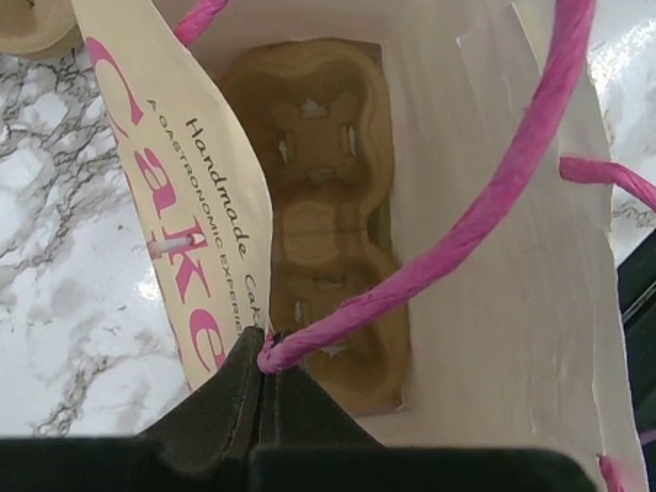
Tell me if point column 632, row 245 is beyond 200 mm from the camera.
yes
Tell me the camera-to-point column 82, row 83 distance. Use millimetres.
~370 mm
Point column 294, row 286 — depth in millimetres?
~349 mm
